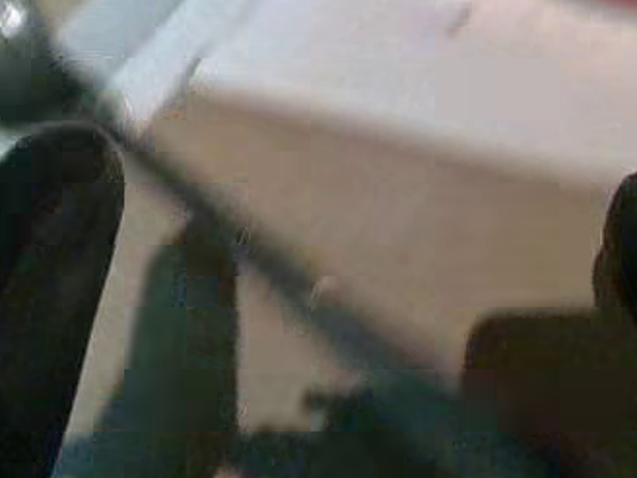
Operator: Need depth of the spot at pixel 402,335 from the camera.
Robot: roughly 0.130 meters
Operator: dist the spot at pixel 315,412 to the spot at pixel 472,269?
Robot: roughly 0.039 meters
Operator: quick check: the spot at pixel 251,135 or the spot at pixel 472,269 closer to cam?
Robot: the spot at pixel 472,269
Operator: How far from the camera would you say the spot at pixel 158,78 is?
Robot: roughly 0.182 meters
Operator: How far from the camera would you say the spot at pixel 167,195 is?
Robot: roughly 0.153 meters
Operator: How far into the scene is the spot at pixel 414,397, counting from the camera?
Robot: roughly 0.123 meters
